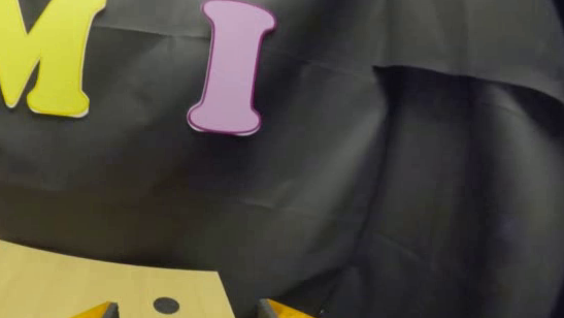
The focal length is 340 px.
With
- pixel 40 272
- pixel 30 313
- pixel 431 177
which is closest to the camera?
pixel 30 313

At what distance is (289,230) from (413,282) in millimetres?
354

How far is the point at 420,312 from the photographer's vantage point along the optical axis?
2.118 feet

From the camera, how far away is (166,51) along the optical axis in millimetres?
597

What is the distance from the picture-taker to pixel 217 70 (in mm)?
637

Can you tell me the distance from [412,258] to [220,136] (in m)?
0.56

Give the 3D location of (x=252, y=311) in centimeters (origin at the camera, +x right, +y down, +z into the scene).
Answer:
(-5.9, 48.4, 82.3)

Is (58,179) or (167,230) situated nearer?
(58,179)

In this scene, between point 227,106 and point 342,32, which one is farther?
point 342,32

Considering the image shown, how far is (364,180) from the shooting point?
2.780ft

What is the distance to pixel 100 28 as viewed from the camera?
0.54 meters

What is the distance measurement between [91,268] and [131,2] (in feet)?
2.28

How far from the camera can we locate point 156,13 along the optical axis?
580 millimetres

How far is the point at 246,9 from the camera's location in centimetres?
63.8

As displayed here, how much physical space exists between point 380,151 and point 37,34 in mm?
892

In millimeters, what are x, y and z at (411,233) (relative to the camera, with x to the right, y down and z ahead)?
(329, 200, 735)

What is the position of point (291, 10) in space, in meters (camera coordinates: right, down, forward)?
(0.041, -0.383, 0.682)

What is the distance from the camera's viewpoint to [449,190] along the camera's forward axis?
67.7 centimetres

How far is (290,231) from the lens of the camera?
796mm

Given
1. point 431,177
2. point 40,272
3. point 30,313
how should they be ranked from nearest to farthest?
point 30,313, point 40,272, point 431,177

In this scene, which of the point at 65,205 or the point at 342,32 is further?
the point at 342,32

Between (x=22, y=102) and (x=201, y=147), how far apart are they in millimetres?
417

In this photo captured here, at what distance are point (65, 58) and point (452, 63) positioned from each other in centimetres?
85.6
